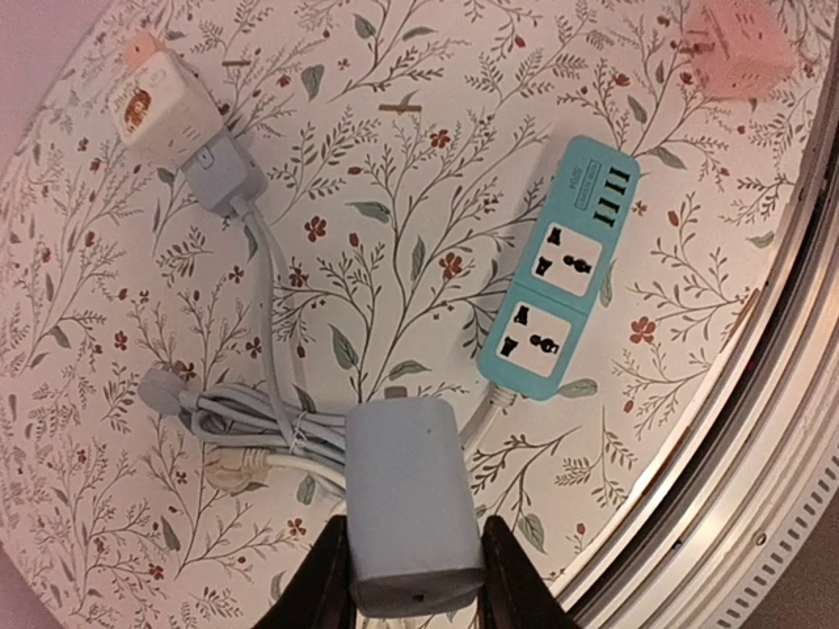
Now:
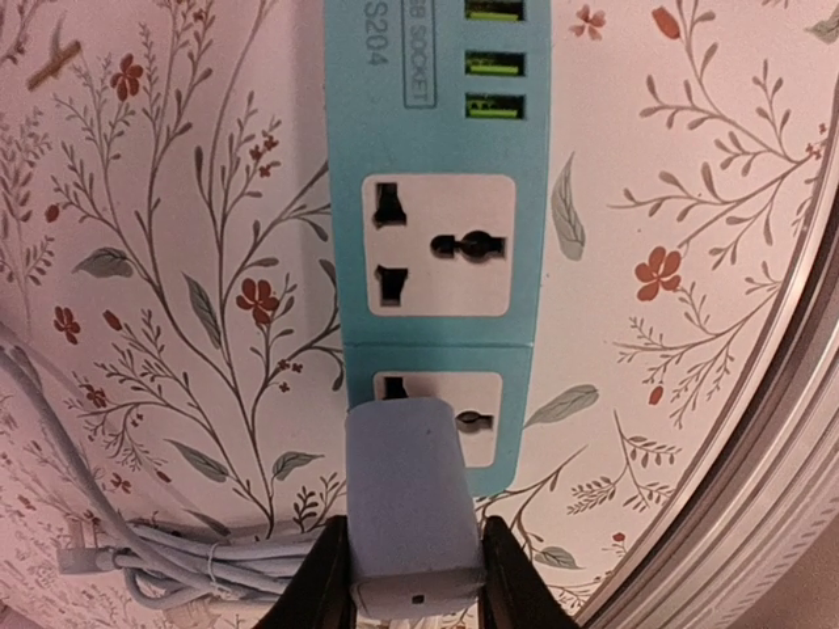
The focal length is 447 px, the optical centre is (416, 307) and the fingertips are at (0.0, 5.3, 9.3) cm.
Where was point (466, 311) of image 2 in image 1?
[567, 288]
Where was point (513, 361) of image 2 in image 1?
[577, 318]
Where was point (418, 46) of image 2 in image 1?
[586, 188]
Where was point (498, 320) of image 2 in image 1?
[578, 298]
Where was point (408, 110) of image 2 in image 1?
[575, 207]
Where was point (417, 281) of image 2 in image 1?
[553, 268]
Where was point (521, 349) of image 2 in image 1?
[582, 315]
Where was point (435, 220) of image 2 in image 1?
[569, 249]
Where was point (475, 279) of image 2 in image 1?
[575, 277]
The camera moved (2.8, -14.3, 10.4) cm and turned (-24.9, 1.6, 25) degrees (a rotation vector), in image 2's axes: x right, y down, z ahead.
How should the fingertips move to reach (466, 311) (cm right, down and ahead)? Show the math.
In image 1: (567, 288)
Lens distortion: small
Corrected for the turn = (567, 288) rotated by (24.9, -1.6, -25) degrees = (504, 10)
Shift in y = 10 - 311 = -301 px
Pixels from centre = 10 - 307 = -297 px
Depth = (focal length * move down - pixels from centre * move ahead) / shift = (447 * (-14.3) - (-297) * 10.4) / (-301) = (-6392.1 - (-3088.8)) / (-301) = -3303.3 / (-301) = 11.0 cm
Right of the camera = (x - centre x) * depth / focal length = (466 - 416) * 11.0 / 447 = 1.2 cm
Down from the camera = (y - centre y) * depth / focal length = (311 - 307) * 11.0 / 447 = 0.1 cm
Offset = (right, down, depth) - fingertips = (1.2, 0.1, 11.0) - (0.0, 5.3, 9.3) = (1.2, -5.2, 1.7) cm
Between the fingers? no
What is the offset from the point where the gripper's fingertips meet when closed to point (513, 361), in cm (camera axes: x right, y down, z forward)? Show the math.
In image 1: (577, 318)
Lens distortion: small
Corrected for the turn = (577, 318) rotated by (24.9, -1.6, -25) degrees = (525, 42)
Shift in y = 42 - 361 = -319 px
Pixels from centre = 42 - 307 = -265 px
Depth = (focal length * move down - pixels from centre * move ahead) / shift = (447 * (-14.3) - (-265) * 10.4) / (-319) = (-6392.1 - (-2756)) / (-319) = -3636.1 / (-319) = 11.4 cm
Right of the camera = (x - centre x) * depth / focal length = (513 - 416) * 11.4 / 447 = 2.5 cm
Down from the camera = (y - centre y) * depth / focal length = (361 - 307) * 11.4 / 447 = 1.4 cm
Offset = (right, down, depth) - fingertips = (2.5, 1.4, 11.4) - (0.0, 5.3, 9.3) = (2.5, -3.9, 2.1) cm
Between the fingers? no
